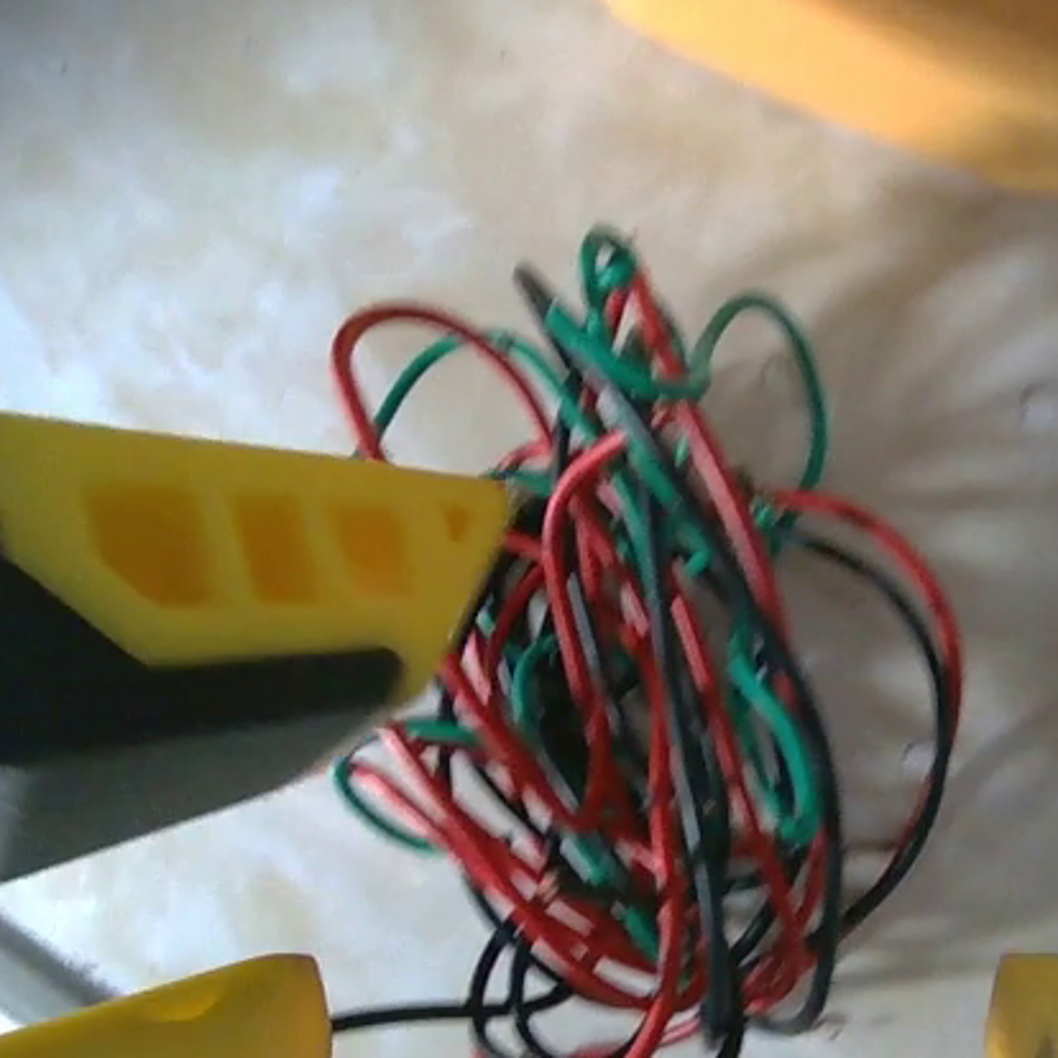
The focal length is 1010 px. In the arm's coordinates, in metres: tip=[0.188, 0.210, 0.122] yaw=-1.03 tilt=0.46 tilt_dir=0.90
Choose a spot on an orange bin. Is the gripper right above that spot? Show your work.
Orange bin: at (1046, 95)
Spot straight below the gripper: (726, 842)
Offset right in the image ≈ 0.045 m
Offset up in the image ≈ 0.107 m
Image right, in the arm's axes = (cos(yaw), sin(yaw)) = (cos(-1.03), sin(-1.03)) = (0.515, -0.857)
Image up, in the arm's axes = (-sin(yaw), cos(yaw)) = (0.857, 0.515)
Move = offset right × image right + offset up × image up = 0.045 × (0.515, -0.857) + 0.107 × (0.857, 0.515) = (0.115, 0.017) m
Goal = tip + move = (0.188, 0.210) + (0.115, 0.017) = (0.303, 0.227) m
Distance to move = √(0.115² + 0.017²) = 0.116 m
Lined up (within 0.02 m)? 0.116 ≥ 0.02, so no
